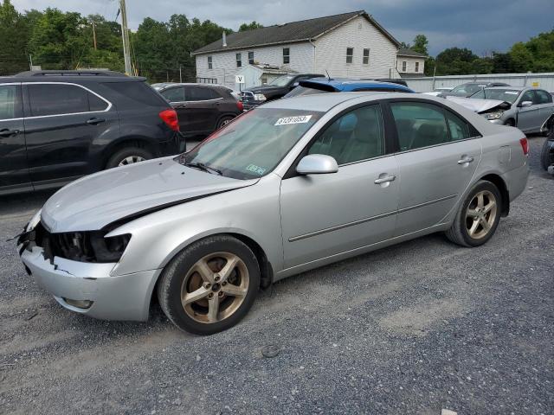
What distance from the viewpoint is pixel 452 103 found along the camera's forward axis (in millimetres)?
4391

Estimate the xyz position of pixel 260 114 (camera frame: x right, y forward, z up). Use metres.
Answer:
(-0.16, 4.03, 0.86)

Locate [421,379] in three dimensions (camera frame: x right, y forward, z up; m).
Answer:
(0.84, 2.54, -1.00)

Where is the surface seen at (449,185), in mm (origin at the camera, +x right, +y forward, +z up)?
(1605, 4066, 205)

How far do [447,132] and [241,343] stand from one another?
2.77 meters

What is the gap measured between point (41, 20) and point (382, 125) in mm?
60376

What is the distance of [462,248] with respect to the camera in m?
4.48

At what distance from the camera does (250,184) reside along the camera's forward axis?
10.2 feet

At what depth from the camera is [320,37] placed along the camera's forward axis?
32.8 m

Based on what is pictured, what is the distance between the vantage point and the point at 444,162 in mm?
4008

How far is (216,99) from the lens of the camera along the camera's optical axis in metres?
12.5

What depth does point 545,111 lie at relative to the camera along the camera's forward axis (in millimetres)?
12719

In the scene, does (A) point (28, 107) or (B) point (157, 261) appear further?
(A) point (28, 107)

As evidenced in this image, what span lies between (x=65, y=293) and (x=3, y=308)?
107cm

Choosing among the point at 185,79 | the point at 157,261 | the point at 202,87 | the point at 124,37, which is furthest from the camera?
the point at 185,79

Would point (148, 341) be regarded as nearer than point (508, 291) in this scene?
Yes

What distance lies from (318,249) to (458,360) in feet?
4.04

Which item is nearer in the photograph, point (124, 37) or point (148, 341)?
point (148, 341)

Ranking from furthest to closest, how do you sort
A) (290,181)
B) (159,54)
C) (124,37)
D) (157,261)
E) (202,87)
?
(159,54) → (124,37) → (202,87) → (290,181) → (157,261)

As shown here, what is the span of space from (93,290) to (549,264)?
391cm

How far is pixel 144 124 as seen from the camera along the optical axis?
633 centimetres

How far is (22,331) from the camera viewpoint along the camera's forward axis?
307 centimetres

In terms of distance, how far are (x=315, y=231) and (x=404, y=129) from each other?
133 centimetres
